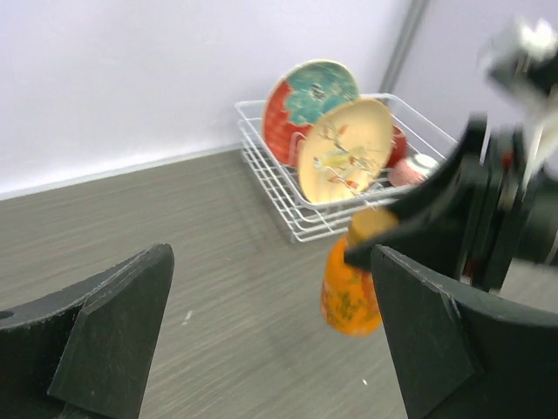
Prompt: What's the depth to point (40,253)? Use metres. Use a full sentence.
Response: In this image, the depth of point (40,253) is roughly 0.48m.

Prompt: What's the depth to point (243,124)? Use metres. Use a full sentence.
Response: In this image, the depth of point (243,124) is roughly 0.73m.

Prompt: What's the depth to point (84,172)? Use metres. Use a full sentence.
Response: In this image, the depth of point (84,172) is roughly 0.62m.

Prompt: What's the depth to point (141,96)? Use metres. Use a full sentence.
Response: In this image, the depth of point (141,96) is roughly 0.60m.

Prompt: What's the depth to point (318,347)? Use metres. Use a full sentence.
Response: In this image, the depth of point (318,347) is roughly 0.45m.

